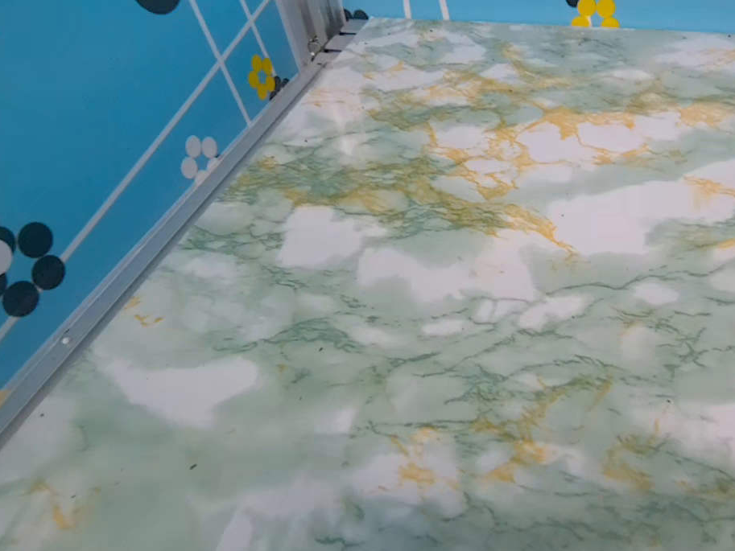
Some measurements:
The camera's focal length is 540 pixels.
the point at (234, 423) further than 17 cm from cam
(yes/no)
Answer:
yes
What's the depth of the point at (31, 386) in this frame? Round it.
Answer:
30 cm
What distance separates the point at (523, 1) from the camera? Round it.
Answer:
42 cm
